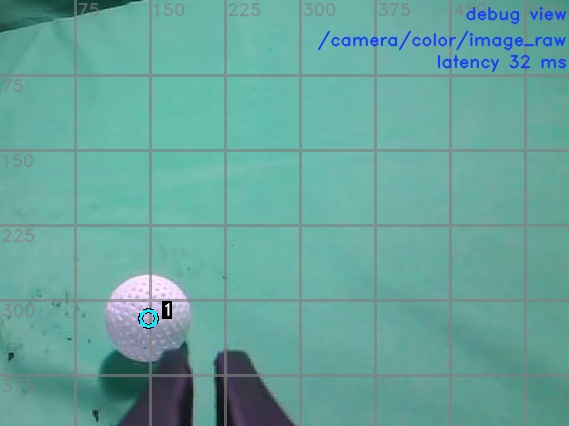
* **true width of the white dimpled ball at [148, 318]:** 3.8 cm
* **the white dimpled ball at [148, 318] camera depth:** 26.5 cm
